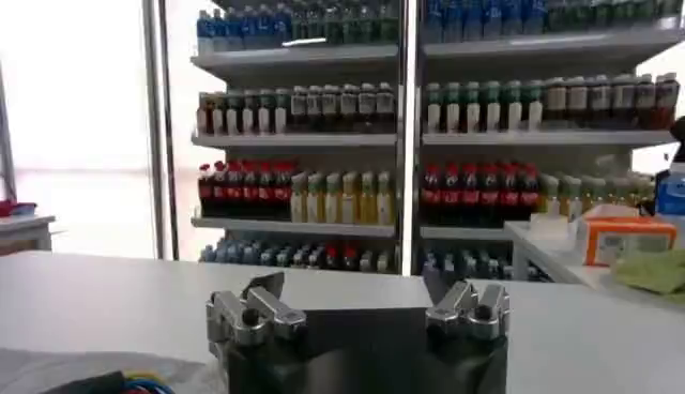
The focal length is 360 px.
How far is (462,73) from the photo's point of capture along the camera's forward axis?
1516 mm

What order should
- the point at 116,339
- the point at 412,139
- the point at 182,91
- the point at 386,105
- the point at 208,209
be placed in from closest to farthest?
the point at 116,339, the point at 412,139, the point at 386,105, the point at 208,209, the point at 182,91

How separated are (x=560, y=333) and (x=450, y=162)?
1178 mm

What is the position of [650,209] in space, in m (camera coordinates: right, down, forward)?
(0.909, 0.016, 1.050)

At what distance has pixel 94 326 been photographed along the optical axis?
46.5cm

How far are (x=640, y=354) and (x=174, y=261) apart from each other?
2.544 feet

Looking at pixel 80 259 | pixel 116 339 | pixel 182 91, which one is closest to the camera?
pixel 116 339

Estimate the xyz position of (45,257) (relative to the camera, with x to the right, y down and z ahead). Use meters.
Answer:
(-0.660, 0.117, 0.769)

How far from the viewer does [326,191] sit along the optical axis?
146.8cm

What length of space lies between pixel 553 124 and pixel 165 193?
2.191 metres

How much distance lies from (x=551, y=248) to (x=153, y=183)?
227.2cm

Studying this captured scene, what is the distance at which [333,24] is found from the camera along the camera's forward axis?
4.665ft

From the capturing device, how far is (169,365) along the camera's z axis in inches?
14.66

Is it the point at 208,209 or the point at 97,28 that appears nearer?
the point at 208,209

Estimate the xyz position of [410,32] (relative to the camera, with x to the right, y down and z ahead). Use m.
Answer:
(0.220, -0.588, 1.216)

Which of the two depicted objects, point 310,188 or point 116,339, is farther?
point 310,188

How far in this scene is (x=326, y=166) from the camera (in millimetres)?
1747

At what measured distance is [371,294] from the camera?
569 millimetres

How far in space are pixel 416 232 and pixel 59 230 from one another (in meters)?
2.651

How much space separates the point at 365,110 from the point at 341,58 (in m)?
0.228

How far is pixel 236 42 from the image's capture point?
152.9cm

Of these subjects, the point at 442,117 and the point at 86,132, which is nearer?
the point at 442,117

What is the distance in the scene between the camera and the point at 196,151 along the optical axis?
2.221 m
